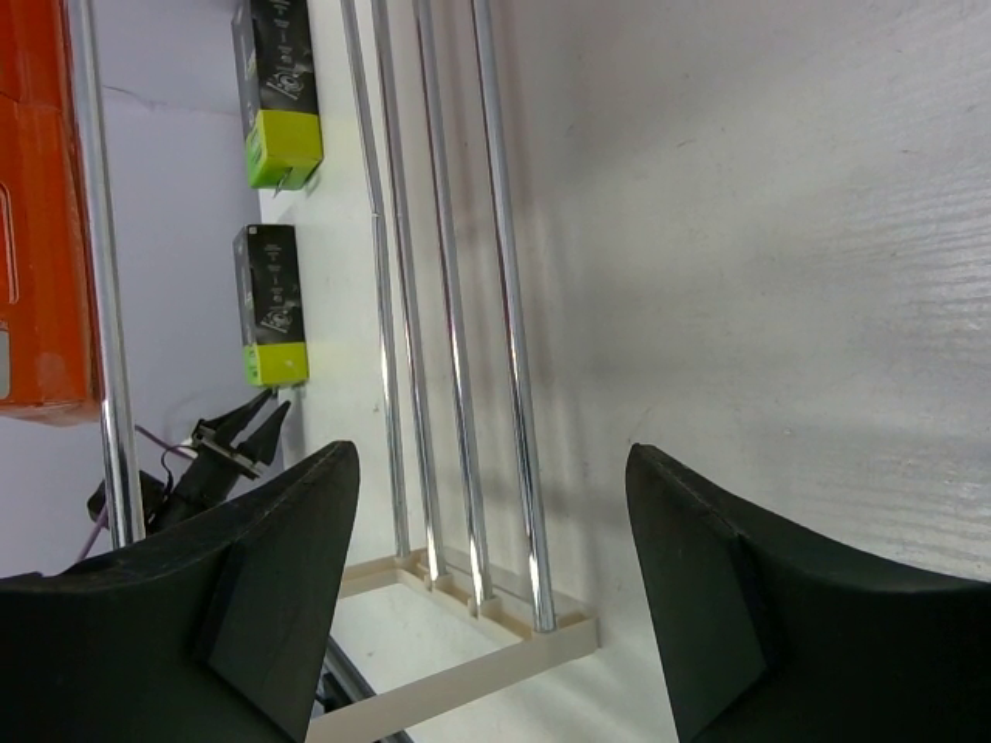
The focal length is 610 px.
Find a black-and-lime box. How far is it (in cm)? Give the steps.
Pixel: (267, 262)
Opposite edges: (263, 225), (278, 384)
Span in pixels = sqrt((278 - 263)^2 + (384 - 225)^2) = 160 px
True span: about 18.2 cm
Depth = focal length * true span / span in pixels = 610 * 18.2 / 160 = 69.4 cm
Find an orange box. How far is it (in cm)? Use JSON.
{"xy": [50, 380], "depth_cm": 18.8}
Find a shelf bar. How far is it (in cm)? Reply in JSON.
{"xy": [545, 623], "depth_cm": 27.7}
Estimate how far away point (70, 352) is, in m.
0.194
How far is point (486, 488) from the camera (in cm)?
36.5
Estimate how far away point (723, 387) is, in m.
0.214
